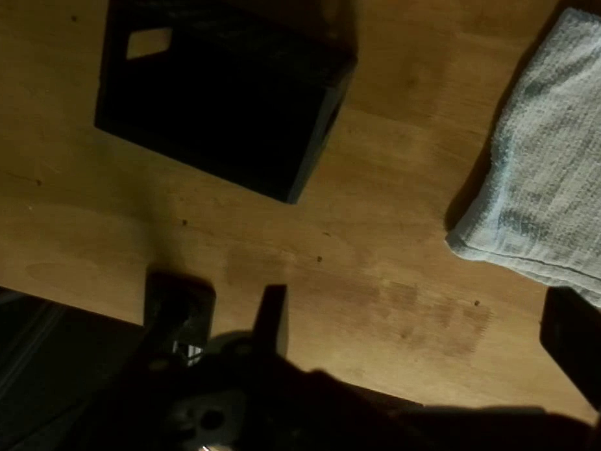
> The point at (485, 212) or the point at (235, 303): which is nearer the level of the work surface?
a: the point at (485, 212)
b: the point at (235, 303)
b
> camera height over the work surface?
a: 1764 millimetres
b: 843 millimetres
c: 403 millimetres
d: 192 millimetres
c
